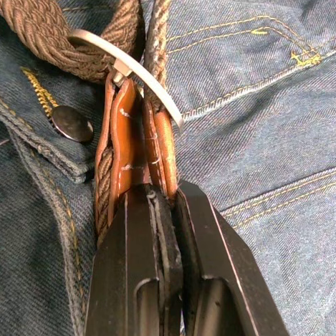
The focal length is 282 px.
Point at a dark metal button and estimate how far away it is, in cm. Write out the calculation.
Pixel: (72, 122)
Edge pixels: (52, 110), (92, 138)
Apparent span = sqrt((92 - 52)**2 + (138 - 110)**2) = 49 px
Physical span ~ 1.6 cm
Distance = focal length * physical span / apparent span = 282 * 1.6 / 49 = 9.2 cm
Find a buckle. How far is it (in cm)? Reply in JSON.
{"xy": [127, 67], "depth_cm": 8.2}
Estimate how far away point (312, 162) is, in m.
0.131
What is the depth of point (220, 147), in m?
0.115
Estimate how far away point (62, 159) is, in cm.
8.5
